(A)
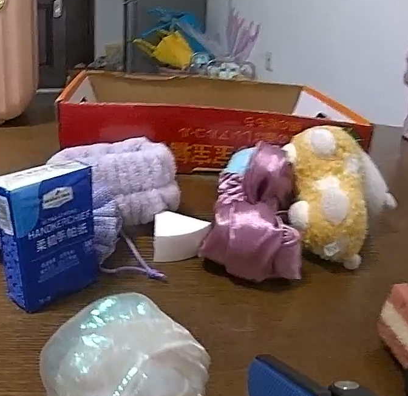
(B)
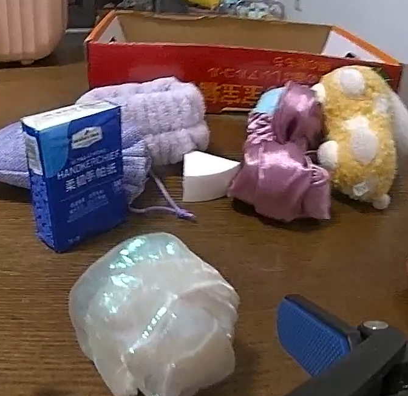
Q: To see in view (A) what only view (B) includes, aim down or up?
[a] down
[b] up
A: a
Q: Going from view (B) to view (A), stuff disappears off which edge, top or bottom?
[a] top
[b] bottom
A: b
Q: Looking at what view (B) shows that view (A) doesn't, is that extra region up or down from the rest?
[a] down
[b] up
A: a
